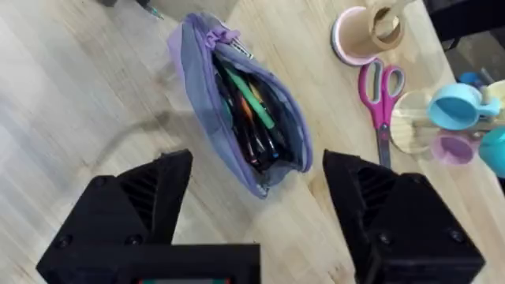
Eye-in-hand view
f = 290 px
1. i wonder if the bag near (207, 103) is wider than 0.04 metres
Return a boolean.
True
